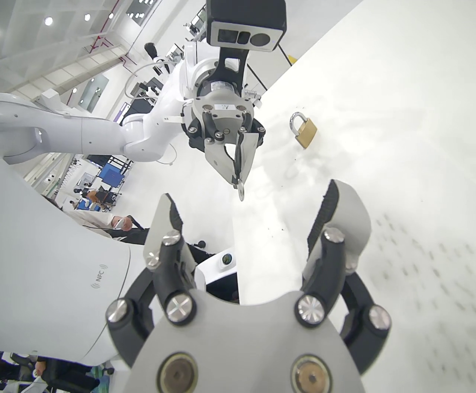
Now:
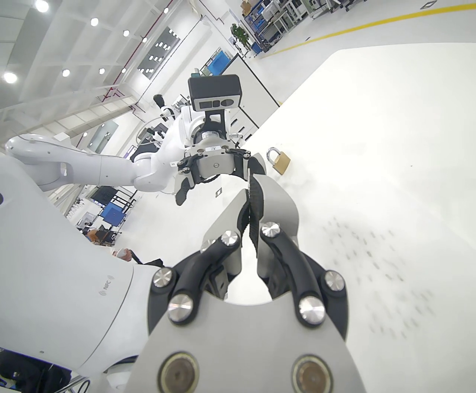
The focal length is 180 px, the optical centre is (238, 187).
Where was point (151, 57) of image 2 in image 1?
[140, 0]
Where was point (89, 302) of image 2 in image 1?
[81, 296]
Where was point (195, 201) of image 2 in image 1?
[194, 165]
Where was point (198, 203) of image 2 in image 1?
[198, 168]
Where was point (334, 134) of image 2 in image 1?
[383, 98]
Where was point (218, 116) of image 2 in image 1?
[235, 61]
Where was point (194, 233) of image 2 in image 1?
[194, 198]
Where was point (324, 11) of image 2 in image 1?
out of view
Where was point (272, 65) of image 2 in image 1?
hidden
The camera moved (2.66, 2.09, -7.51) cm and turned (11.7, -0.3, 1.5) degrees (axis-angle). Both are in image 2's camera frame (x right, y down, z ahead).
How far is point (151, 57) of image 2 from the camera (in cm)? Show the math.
Same point in image 1: (140, 0)
Lens distortion: too large to triangulate
Depth ≈ 496.4 cm
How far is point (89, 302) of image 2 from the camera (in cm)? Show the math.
Same point in image 1: (81, 296)
Lens distortion: too large to triangulate
Depth ≈ 29.1 cm
